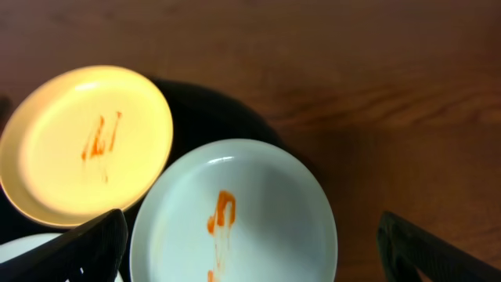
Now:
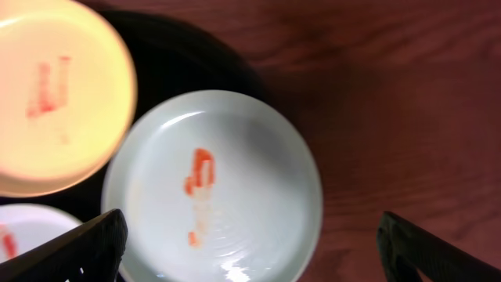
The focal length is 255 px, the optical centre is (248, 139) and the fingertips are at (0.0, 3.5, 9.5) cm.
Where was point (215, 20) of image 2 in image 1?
[241, 90]
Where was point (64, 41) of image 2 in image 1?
[121, 101]
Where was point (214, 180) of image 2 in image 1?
[234, 220]
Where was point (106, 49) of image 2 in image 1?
[152, 107]
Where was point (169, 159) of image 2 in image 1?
[196, 199]
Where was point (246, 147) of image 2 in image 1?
[266, 191]
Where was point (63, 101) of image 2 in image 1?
[111, 146]
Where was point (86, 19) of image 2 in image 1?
[141, 84]
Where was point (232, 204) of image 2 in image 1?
[251, 245]
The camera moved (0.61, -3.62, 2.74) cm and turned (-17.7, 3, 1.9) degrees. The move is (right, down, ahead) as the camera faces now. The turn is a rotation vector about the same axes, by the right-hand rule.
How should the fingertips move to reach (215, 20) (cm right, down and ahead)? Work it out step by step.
Match in image 1: (241, 90)
Lens distortion: small
Corrected for the turn = (241, 90) rotated by (17.7, -3, -1.9) degrees = (223, 0)
Shift in y = 0 − 20 = -20 px
Pixels from centre = 0 − 139 = -139 px
Depth = (focal length × move down − pixels from centre × move ahead) ÷ shift = (255 × (-3.62) − (-139) × 2.74) ÷ (-20) = (-923.1 − (-380.86)) ÷ (-20) = -542.24 ÷ (-20) = 27.1 cm
Right of the camera ≈ -3.5 cm
Down from the camera ≈ -12.8 cm
From the fingertips = (right, down, depth) − fingertips = (-3.5, -12.8, 27.1) − (0.0, 3.5, 9.5) = (-3.5, -16.3, 17.6) cm
Between the fingers? no
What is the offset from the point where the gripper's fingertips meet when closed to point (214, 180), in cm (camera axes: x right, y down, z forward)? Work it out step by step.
Match in image 1: (234, 220)
Lens distortion: small
Corrected for the turn = (234, 220) rotated by (17.7, -3, -1.9) degrees = (223, 139)
Shift in y = 139 − 180 = -41 px
Pixels from centre = 139 − 139 = 0 px
Depth = (focal length × move down − pixels from centre × move ahead) ÷ shift = (255 × (-3.62) − 0 × 2.74) ÷ (-41) = (-923.1 − 0) ÷ (-41) = -923.1 ÷ (-41) = 22.5 cm
Right of the camera = (x − centre x) × depth ÷ focal length = (214 − 248) × 22.5 ÷ 255 = -3.0 cm
Down from the camera = (y − centre y) × depth ÷ focal length = (180 − 139) × 22.5 ÷ 255 = 3.6 cm
From the fingertips = (right, down, depth) − fingertips = (-3.0, 3.6, 22.5) − (0.0, 3.5, 9.5) = (-3.0, 0.1, 13.0) cm
Between the fingers? no
